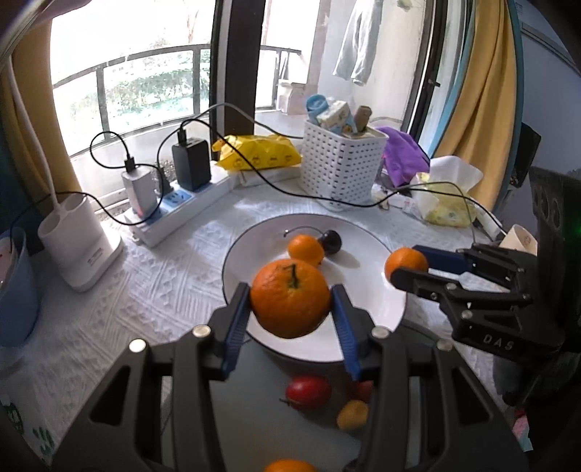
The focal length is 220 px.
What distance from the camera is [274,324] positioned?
0.330 ft

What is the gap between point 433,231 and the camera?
1.028 feet

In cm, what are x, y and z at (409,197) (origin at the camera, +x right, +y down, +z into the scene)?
(22.2, -6.9, 36.5)

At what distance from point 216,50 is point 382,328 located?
17.46 inches

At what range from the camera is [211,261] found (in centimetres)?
23.8

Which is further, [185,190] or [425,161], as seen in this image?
[425,161]

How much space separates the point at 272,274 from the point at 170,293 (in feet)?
0.50

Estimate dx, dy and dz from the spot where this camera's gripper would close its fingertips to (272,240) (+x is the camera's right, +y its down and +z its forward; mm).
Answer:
(-18, -29, 118)

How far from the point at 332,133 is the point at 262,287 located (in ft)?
0.75

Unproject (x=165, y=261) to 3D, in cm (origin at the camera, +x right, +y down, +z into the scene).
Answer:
(-14.3, 3.2, 22.9)

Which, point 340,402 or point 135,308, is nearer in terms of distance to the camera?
point 340,402

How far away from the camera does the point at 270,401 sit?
0.451 feet

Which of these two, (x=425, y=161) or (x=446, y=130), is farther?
(x=446, y=130)

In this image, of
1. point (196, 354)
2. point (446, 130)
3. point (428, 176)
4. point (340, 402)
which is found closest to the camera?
point (196, 354)

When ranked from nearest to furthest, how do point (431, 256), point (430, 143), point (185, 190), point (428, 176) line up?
point (431, 256) → point (185, 190) → point (428, 176) → point (430, 143)

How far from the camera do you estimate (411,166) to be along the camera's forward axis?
0.39 meters

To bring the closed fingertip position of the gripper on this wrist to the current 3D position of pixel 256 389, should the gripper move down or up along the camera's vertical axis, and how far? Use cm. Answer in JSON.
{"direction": "down", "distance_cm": 8.8}

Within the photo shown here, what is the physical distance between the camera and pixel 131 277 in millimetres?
205

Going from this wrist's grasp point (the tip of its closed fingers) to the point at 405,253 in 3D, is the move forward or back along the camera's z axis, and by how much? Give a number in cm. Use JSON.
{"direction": "forward", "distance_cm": 2.5}

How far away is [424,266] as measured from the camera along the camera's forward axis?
0.504 feet

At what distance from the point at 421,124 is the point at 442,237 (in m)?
0.78

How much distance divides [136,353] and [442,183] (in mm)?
429

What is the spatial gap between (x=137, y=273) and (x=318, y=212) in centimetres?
25.6

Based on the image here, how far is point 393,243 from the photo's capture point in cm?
28.6

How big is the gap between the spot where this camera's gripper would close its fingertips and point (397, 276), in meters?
0.08

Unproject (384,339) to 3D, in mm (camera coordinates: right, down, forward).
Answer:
(36, 39, 72)

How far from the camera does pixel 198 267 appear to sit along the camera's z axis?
0.23 metres
